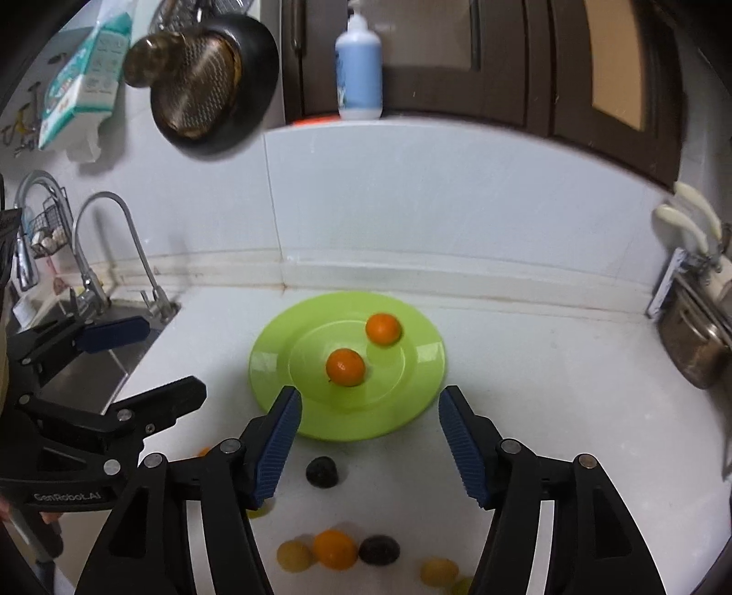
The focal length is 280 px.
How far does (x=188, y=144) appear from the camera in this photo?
28.5cm

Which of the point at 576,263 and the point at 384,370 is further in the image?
the point at 576,263

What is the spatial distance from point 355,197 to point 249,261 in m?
0.206

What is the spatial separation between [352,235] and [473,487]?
1.206 feet

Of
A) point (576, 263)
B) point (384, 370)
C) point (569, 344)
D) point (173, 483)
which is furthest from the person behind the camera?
point (576, 263)

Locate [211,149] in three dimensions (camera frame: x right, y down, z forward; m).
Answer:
(-0.225, -0.233, 0.303)

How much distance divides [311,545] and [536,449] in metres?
0.225

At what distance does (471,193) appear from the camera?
331 millimetres

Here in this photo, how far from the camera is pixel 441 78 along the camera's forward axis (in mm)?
284

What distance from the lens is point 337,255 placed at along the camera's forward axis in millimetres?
415

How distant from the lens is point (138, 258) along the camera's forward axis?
45.8cm

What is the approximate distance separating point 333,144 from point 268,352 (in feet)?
0.887

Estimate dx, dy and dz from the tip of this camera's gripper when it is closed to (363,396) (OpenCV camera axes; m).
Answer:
(-0.008, 0.047, 0.148)

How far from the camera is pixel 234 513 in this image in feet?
0.157

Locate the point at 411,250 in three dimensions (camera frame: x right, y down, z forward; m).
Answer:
(0.060, -0.092, 0.397)

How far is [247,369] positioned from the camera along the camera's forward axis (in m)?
0.311

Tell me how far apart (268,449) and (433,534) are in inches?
7.25

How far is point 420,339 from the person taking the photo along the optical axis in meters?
0.325

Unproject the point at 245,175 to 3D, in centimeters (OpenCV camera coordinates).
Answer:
(-18.0, -20.1, 34.4)

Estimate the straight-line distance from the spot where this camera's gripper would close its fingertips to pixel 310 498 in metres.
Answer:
0.147

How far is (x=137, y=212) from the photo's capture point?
38.9 cm

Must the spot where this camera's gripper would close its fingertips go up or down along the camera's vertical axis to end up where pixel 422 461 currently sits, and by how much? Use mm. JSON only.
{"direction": "down", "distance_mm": 95}

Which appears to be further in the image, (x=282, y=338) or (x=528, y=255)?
(x=528, y=255)

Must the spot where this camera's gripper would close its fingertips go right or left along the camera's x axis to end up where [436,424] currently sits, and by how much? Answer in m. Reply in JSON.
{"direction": "right", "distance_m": 0.064}

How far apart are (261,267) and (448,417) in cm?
40.3

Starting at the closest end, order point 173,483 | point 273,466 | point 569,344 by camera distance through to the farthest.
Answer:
1. point 173,483
2. point 273,466
3. point 569,344
